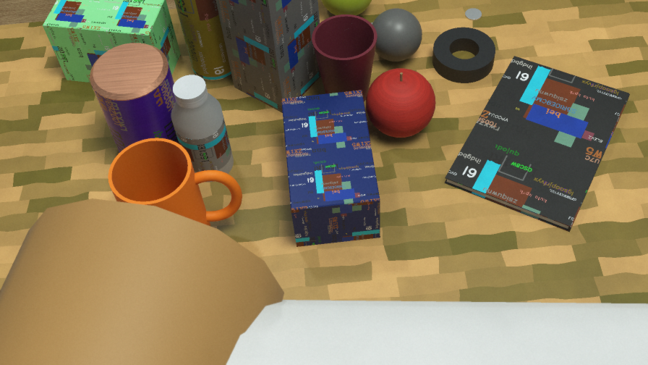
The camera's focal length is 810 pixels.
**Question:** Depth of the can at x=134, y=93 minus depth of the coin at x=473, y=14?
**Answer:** -19.2 cm.

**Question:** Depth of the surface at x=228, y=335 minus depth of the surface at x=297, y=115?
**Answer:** -50.5 cm.

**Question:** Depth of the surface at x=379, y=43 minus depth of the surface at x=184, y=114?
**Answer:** 12.1 cm.

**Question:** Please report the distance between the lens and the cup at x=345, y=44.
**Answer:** 84.9 cm.

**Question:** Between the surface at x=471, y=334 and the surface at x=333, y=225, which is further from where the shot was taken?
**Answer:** The surface at x=333, y=225.

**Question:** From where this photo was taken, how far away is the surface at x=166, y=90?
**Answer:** 76.2 cm.

